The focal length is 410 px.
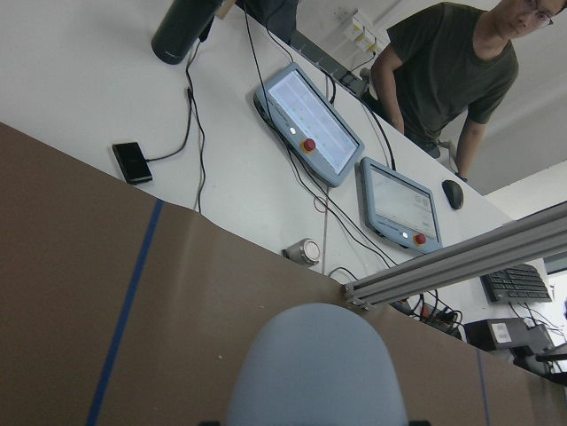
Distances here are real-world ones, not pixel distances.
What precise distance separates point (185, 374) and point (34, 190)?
0.27m

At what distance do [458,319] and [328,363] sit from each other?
1036 millimetres

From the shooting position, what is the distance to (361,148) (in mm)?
1059

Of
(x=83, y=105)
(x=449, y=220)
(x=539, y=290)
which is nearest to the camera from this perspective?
(x=83, y=105)

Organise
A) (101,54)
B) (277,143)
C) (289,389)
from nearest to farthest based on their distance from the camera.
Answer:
(289,389) < (101,54) < (277,143)

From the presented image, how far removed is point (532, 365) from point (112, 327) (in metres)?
0.99

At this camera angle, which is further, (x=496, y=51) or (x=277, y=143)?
(x=496, y=51)

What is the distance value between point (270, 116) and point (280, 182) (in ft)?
0.52

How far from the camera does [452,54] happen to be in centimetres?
149.8

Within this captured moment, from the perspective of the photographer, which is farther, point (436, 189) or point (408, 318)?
point (436, 189)

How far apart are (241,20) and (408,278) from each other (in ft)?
2.57

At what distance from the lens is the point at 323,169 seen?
935 mm

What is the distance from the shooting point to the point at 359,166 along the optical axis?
109.2cm

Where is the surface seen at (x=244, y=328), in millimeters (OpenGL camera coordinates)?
(-52, -152, -548)

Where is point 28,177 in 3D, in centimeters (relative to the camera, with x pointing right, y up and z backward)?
(-28.5, 4.2, -46.0)

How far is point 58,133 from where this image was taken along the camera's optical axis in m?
0.64

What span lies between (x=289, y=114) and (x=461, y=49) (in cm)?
89.4

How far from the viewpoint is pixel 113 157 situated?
67.2 centimetres

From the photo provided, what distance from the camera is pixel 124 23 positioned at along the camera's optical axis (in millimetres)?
831

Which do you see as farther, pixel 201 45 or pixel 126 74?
pixel 201 45

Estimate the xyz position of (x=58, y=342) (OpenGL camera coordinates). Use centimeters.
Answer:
(-22.6, -12.8, -41.3)

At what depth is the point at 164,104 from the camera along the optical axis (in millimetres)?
797

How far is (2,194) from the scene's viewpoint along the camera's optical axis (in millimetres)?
437
